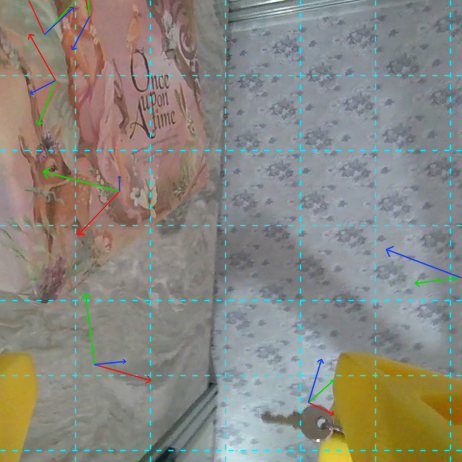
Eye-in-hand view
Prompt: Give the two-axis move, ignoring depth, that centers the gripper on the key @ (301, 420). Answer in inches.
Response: right: 2.0; down: 2.8

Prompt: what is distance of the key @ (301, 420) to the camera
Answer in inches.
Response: 6.3

